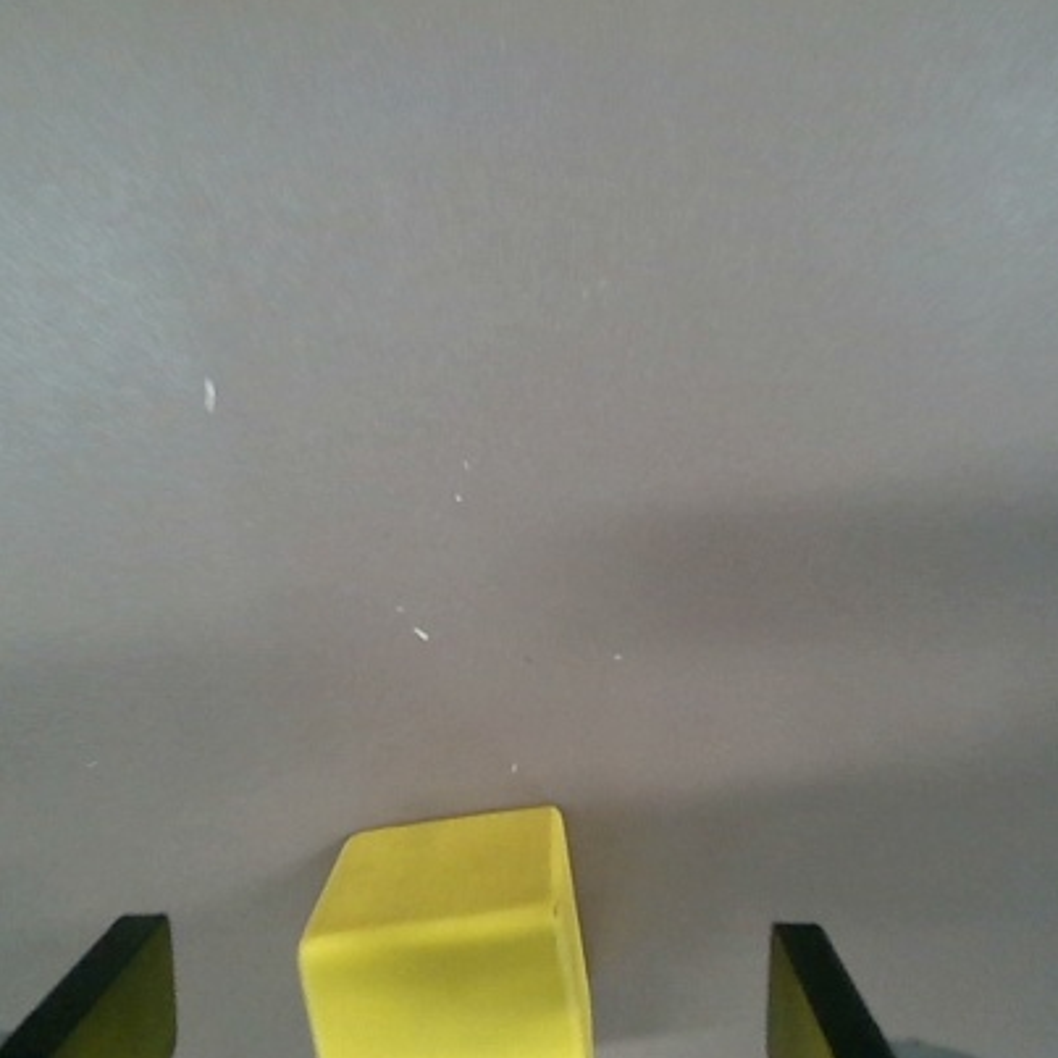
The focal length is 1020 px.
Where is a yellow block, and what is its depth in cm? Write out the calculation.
Location: (444, 975)
Edges: (308, 1011), (584, 971)
Size in the image = √((584 - 308)² + (1011 - 971)²) = 279 px
Actual size ≈ 5.1 cm
Distance = focal length · actual size / size in the image = 1020 · 5.1 / 279 = 18.6 cm
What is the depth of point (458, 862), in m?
0.209
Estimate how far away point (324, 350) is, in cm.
21.2
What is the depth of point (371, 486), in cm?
21.7
